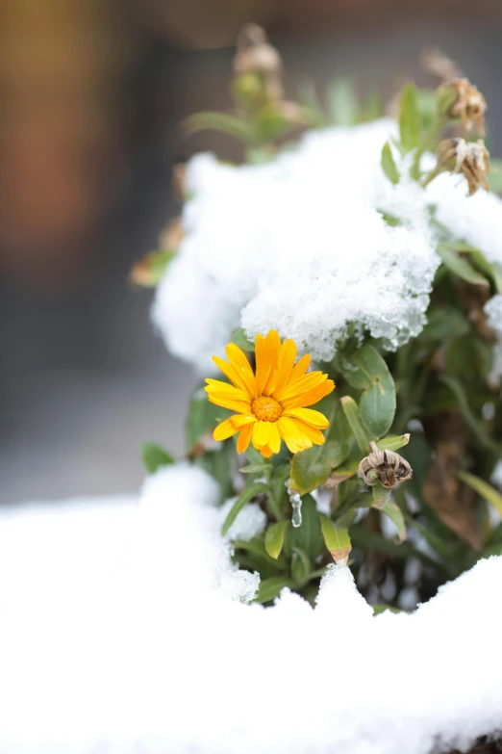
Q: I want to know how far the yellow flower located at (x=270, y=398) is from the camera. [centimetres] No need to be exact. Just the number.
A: 39
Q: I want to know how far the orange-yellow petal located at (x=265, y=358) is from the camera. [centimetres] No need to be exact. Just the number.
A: 38
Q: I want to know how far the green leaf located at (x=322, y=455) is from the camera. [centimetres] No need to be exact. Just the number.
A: 40
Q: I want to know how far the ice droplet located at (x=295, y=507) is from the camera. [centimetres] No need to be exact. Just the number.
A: 40
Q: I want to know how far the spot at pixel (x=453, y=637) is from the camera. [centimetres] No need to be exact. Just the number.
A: 37
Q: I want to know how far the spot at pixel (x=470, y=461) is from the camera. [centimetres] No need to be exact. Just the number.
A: 51
